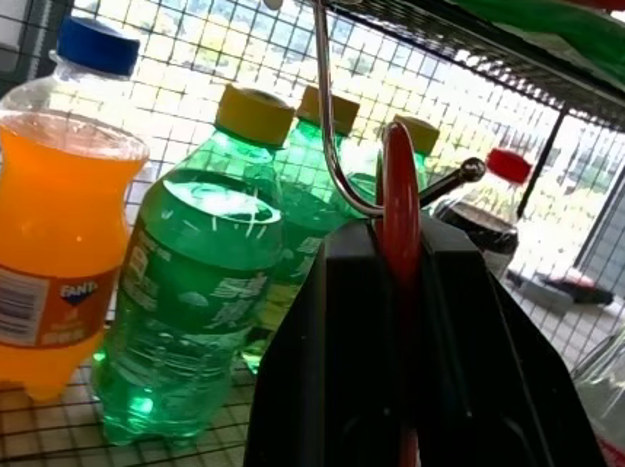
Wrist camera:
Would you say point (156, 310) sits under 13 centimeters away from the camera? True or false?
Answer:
False.
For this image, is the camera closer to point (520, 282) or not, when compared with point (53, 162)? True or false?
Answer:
False.
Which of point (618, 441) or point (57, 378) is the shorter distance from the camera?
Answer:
Point (618, 441).
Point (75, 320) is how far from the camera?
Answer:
Approximately 24.9 centimeters.
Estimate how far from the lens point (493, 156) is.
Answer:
Approximately 36.4 centimeters.
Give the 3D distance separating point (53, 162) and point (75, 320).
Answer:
Approximately 7.1 centimeters.
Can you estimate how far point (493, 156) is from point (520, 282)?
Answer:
Approximately 37.0 centimeters.
